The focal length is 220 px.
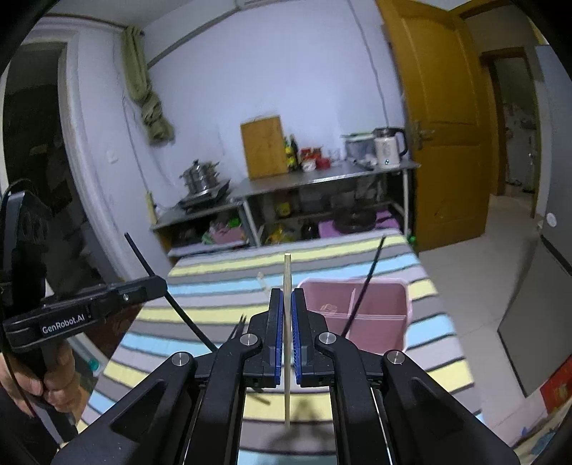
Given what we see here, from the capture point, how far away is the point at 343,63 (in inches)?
47.17

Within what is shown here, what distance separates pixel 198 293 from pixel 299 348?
549 mm

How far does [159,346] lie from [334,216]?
1369 mm

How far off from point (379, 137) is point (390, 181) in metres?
0.51

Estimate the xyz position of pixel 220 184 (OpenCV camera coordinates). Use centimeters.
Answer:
(-45.5, -39.5, 148.4)

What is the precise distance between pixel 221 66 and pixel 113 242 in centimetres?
149.1

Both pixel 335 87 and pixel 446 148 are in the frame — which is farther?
pixel 335 87

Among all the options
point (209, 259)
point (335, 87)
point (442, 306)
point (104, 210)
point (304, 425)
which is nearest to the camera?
point (304, 425)

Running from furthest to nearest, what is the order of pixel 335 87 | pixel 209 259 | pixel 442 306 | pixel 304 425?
1. pixel 335 87
2. pixel 209 259
3. pixel 442 306
4. pixel 304 425

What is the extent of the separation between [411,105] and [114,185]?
6.386ft

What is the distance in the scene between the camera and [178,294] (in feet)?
1.88

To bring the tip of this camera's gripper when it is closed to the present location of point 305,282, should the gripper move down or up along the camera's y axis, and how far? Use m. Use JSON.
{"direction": "down", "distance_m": 0.023}

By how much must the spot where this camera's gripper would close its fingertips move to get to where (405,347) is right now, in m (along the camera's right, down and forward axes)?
(0.134, 0.084, 0.069)

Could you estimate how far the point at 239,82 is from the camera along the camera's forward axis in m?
1.33

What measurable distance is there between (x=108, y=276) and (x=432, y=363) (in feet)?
7.90

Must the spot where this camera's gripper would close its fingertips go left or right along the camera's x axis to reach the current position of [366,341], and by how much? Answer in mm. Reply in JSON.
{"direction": "right", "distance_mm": 109}

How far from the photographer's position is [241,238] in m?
1.42

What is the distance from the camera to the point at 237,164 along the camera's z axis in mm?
1638

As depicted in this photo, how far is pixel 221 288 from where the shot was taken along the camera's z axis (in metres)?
0.56

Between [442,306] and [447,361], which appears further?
[442,306]

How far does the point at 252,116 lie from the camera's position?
4.774 feet

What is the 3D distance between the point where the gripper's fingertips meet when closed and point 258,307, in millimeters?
365

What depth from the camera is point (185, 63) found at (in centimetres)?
121.3

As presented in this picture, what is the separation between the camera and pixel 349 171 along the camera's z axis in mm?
1252

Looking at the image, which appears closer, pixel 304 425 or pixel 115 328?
pixel 304 425

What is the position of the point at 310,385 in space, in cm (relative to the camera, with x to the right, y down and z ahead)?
(0.9, 5.2, 6.7)

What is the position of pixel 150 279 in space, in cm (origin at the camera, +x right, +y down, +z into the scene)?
(-10.6, 3.1, 15.0)
